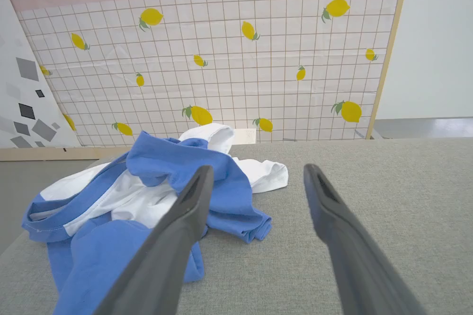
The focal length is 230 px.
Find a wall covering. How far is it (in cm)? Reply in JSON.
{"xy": [165, 64], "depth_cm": 80.6}
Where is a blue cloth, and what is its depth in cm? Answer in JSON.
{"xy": [91, 254], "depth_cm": 19.6}
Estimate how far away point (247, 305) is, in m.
0.20
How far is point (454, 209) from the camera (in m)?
0.27
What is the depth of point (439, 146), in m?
0.39
